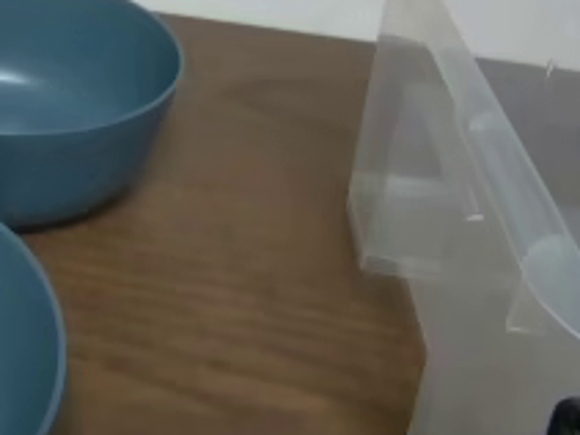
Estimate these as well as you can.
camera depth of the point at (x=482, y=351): 10.0 inches.
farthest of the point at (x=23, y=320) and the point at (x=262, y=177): The point at (x=262, y=177).
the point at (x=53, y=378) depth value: 9.4 inches.
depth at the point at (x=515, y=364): 9.2 inches.
